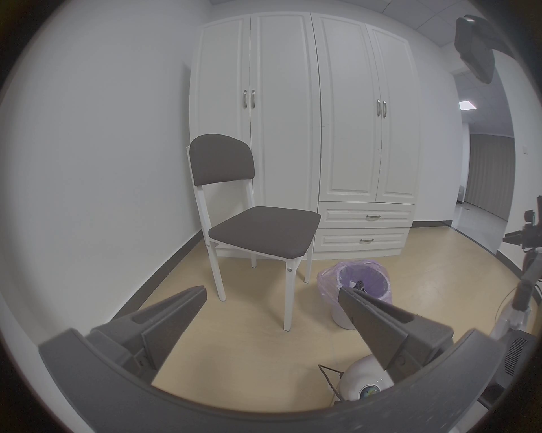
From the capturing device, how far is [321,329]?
535 millimetres

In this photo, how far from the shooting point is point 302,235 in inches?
18.49

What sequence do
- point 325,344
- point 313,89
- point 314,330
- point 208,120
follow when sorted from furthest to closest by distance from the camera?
point 208,120, point 313,89, point 314,330, point 325,344

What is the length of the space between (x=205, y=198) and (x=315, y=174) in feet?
2.32

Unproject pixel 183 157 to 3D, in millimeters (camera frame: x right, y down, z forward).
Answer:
(-685, -465, 992)

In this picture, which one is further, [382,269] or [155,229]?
[155,229]

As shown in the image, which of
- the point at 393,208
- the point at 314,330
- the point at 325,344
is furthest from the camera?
the point at 393,208

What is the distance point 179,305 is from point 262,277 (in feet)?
2.89

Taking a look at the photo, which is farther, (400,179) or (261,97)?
(400,179)

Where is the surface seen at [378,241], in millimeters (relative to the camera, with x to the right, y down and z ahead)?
(808, 184, 934)

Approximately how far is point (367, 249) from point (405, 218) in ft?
1.24

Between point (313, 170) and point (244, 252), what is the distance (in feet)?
2.44

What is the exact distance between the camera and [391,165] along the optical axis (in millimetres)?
747

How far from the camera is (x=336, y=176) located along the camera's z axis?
2.659ft

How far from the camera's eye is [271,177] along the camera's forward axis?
845mm

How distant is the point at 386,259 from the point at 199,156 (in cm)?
138.7

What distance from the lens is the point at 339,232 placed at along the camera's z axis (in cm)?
93.4

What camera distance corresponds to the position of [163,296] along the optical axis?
0.68 metres

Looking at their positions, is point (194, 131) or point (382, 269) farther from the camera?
point (194, 131)

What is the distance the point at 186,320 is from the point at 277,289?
80.8cm

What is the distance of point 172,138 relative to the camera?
846 mm

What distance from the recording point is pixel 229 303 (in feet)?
2.26

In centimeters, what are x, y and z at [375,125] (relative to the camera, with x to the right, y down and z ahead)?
(63.4, -55.3, 67.5)
